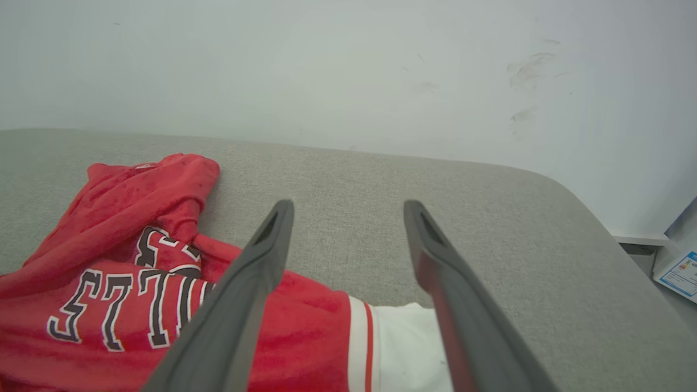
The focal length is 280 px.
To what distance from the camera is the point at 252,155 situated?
16.62 inches

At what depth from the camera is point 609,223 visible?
28.12 inches

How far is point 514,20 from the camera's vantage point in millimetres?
478

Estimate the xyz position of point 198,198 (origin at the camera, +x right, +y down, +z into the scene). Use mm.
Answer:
(-148, 2, 270)

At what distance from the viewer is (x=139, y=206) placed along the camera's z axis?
236 millimetres

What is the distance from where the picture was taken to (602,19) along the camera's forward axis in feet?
1.508

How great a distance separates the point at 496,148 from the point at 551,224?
33.5 centimetres

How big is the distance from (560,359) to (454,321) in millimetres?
216

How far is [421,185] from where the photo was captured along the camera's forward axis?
0.377 meters

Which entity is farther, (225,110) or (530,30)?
(225,110)

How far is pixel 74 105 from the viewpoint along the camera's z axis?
26.31 inches

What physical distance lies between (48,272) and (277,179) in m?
0.228

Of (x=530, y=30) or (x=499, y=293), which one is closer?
(x=499, y=293)

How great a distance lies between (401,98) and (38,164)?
2.028 ft

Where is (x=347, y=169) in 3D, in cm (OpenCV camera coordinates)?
(-0.1, -3.9, 40.0)

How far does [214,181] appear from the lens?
32.7 centimetres

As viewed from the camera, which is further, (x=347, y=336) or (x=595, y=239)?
(x=595, y=239)

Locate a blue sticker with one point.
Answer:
(688, 272)
